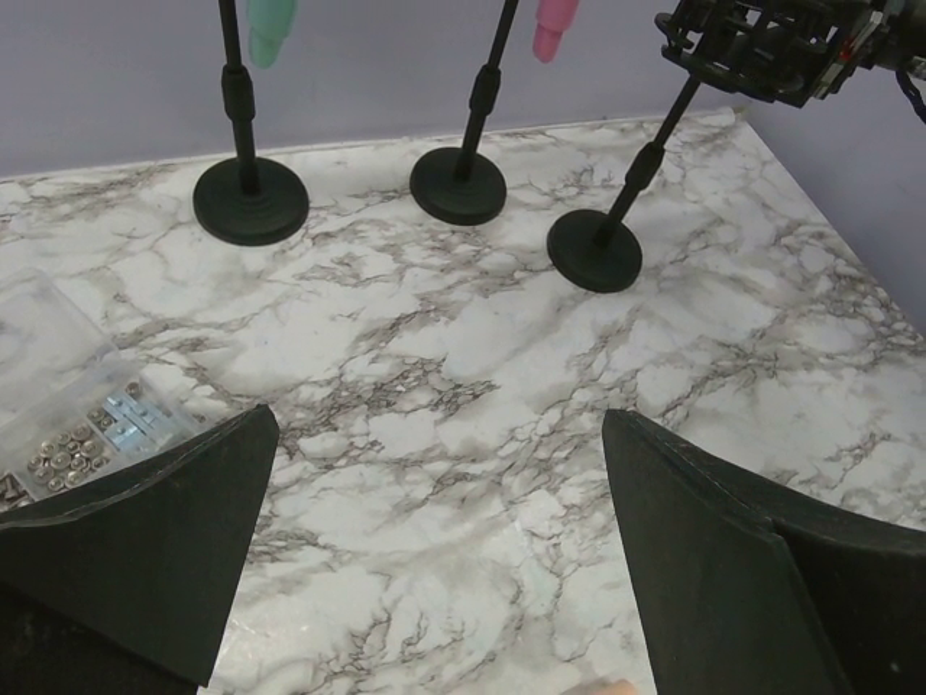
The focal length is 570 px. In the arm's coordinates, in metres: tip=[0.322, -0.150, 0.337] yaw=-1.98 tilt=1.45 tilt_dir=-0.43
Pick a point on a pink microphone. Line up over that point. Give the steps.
Pink microphone: at (551, 25)
Going straight down, the gripper lands at: (362, 609)
Offset right in the image ≈ 0.100 m
Offset up in the image ≈ 0.424 m
Image right, in the arm's axes = (cos(yaw), sin(yaw)) = (cos(-1.98), sin(-1.98)) = (-0.398, -0.917)
Image up, in the arm's axes = (-sin(yaw), cos(yaw)) = (0.917, -0.398)
Move = offset right × image right + offset up × image up = 0.100 × (-0.398, -0.917) + 0.424 × (0.917, -0.398) = (0.349, -0.260) m
Target = tip + move = (0.322, -0.150) + (0.349, -0.260) = (0.671, -0.410) m
Length of the move = √(0.349² + (-0.260)²) = 0.435 m
Already lined up (within 0.02 m)? 0.435 ≥ 0.02, so no
